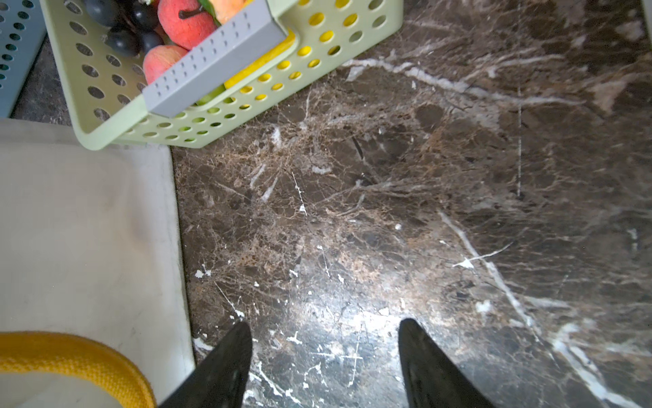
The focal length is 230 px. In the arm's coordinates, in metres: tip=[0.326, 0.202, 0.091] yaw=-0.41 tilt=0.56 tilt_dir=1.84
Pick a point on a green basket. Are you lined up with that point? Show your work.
Green basket: pixel (336, 29)
Where the gripper would land: (363, 270)
Error right in the image ≈ -0.006 m
Error up in the image ≈ 0.138 m
Image right, in the arm's axes = (cos(yaw), sin(yaw)) = (cos(-0.41), sin(-0.41)) = (0.917, -0.399)
Image up, in the arm's axes = (-sin(yaw), cos(yaw)) = (0.399, 0.917)
Move = error right · image right + error up · image up = -0.006 · (0.917, -0.399) + 0.138 · (0.399, 0.917) = (0.050, 0.129) m
Target = tip + move = (0.326, 0.202) + (0.050, 0.129) = (0.376, 0.331) m
Distance to move = √(0.050² + 0.129²) = 0.138 m
Lined up (within 0.02 m)? 0.138 ≥ 0.02, so no
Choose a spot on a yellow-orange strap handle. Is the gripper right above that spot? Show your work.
Yellow-orange strap handle: pixel (66, 354)
Where the gripper would land: (363, 270)
Error right in the image ≈ -0.145 m
Error up in the image ≈ -0.030 m
Image right, in the arm's axes = (cos(yaw), sin(yaw)) = (cos(-0.41), sin(-0.41)) = (0.917, -0.399)
Image up, in the arm's axes = (-sin(yaw), cos(yaw)) = (0.399, 0.917)
Move = error right · image right + error up · image up = -0.145 · (0.917, -0.399) + (-0.030) · (0.399, 0.917) = (-0.145, 0.030) m
Target = tip + move = (0.326, 0.202) + (-0.145, 0.030) = (0.181, 0.232) m
Distance to move = √((-0.145)² + 0.030²) = 0.148 m
Lined up (within 0.02 m)? 0.148 ≥ 0.02, so no
